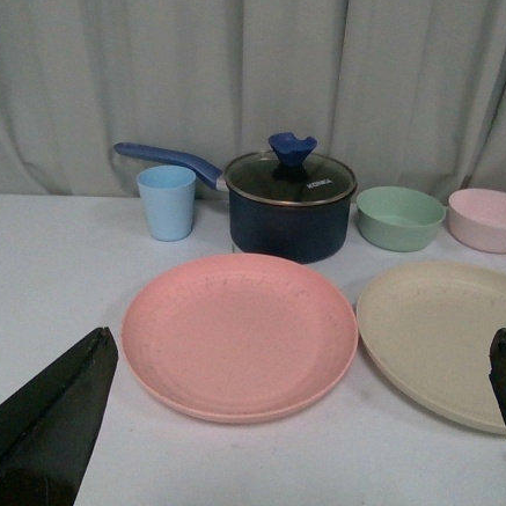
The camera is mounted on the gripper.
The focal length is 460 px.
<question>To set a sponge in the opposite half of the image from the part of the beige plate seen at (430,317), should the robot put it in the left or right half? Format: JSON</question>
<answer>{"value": "left"}</answer>
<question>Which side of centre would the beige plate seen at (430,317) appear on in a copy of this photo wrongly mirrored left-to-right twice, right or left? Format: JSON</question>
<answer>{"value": "right"}</answer>
